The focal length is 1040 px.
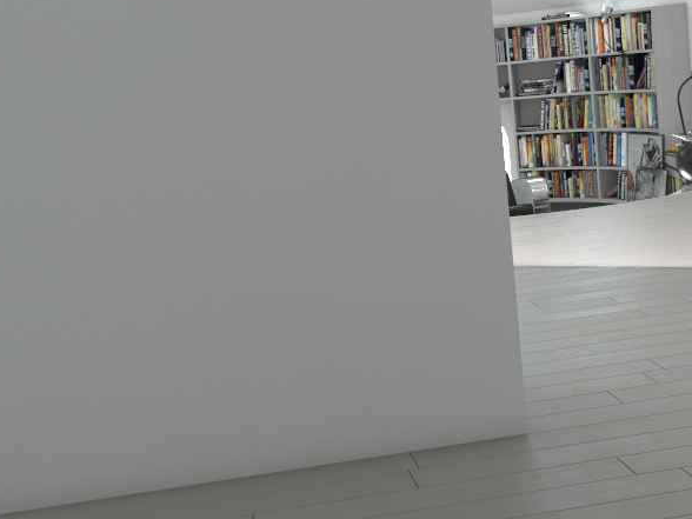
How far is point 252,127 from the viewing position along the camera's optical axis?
2899mm

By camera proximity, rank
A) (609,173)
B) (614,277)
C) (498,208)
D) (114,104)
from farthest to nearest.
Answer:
(609,173) → (614,277) → (498,208) → (114,104)

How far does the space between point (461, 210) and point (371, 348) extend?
0.48m

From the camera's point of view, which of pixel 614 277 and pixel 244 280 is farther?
pixel 614 277

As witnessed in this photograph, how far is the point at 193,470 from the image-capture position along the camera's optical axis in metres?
3.04

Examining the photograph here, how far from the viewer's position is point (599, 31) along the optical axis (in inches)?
409

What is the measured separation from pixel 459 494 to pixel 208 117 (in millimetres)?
1224

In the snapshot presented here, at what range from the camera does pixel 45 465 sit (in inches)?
117

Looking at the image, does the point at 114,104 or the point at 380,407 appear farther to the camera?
the point at 380,407

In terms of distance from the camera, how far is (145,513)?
2884mm

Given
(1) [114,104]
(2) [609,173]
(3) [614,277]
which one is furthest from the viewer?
(2) [609,173]

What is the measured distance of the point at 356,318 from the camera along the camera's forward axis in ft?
9.97

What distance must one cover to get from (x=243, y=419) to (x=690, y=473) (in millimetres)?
1228

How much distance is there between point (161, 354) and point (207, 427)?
10.0 inches

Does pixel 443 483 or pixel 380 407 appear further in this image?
pixel 380 407

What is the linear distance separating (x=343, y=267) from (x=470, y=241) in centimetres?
38

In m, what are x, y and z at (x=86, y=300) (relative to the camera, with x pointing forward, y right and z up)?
(2.91, -0.72, -0.11)

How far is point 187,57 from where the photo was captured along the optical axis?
2.84 m

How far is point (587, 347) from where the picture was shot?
13.0 ft

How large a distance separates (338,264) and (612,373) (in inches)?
47.3

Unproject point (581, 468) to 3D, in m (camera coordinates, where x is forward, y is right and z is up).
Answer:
(2.89, 0.64, -0.57)

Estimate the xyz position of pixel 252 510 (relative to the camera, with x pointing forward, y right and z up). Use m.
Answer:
(2.84, -0.25, -0.67)

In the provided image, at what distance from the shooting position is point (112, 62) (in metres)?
2.81
